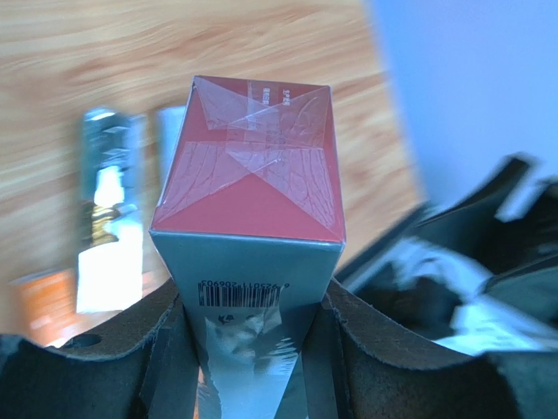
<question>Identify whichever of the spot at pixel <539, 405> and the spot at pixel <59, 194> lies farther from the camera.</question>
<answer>spot at pixel <59, 194></answer>
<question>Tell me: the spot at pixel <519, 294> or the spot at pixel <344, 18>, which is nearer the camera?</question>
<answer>spot at pixel <519, 294></answer>
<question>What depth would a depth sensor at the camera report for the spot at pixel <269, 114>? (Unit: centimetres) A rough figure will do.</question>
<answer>10</answer>
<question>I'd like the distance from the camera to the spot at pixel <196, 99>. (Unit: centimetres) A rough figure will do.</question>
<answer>10</answer>
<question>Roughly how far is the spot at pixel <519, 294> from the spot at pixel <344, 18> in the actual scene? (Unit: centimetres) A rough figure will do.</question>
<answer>56</answer>
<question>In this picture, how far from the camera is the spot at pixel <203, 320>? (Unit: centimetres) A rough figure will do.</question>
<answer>10</answer>
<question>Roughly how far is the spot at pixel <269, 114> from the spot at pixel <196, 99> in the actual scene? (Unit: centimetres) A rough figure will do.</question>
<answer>2</answer>
